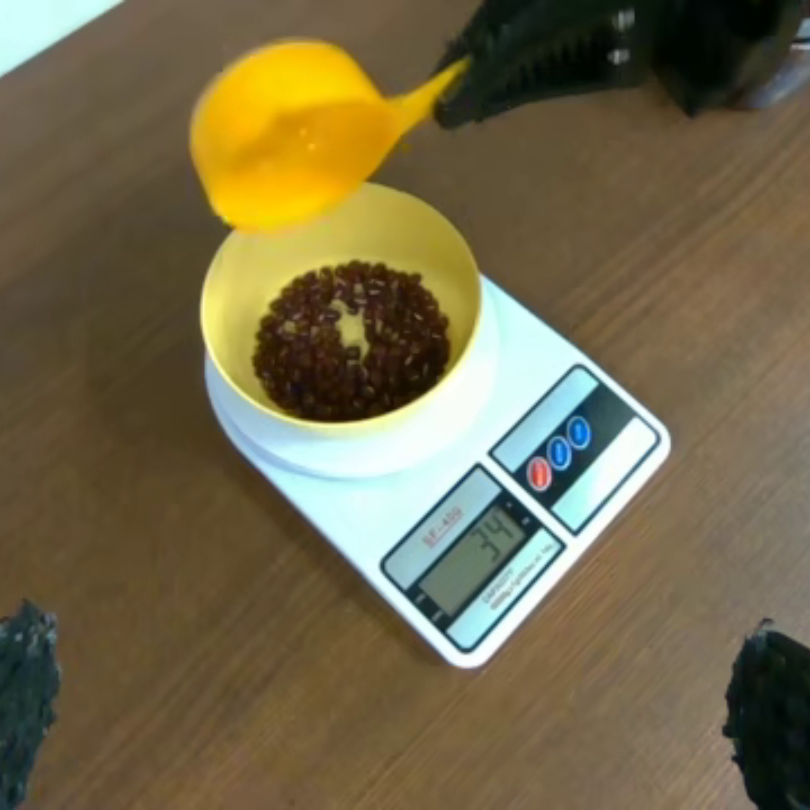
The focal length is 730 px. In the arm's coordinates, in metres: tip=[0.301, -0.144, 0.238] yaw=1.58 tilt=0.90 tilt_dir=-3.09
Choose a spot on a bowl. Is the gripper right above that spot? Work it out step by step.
Bowl: pixel (343, 338)
Going straight down, the gripper lands at: (433, 725)
Error right in the image ~ -0.039 m
Error up in the image ~ 0.167 m
Image right, in the arm's axes = (cos(yaw), sin(yaw)) = (cos(1.58), sin(1.58)) = (-0.009, 1.000)
Image up, in the arm's axes = (-sin(yaw), cos(yaw)) = (-1.000, -0.009)
Move = error right * image right + error up * image up = -0.039 * (-0.009, 1.000) + 0.167 * (-1.000, -0.009) = (-0.167, -0.041) m
Goal = tip + move = (0.301, -0.144) + (-0.167, -0.041) = (0.134, -0.185) m
Length of the move = sqrt((-0.167)**2 + (-0.041)**2) = 0.172 m
Lined up (within 0.02 m)? 0.172 >= 0.02, so no
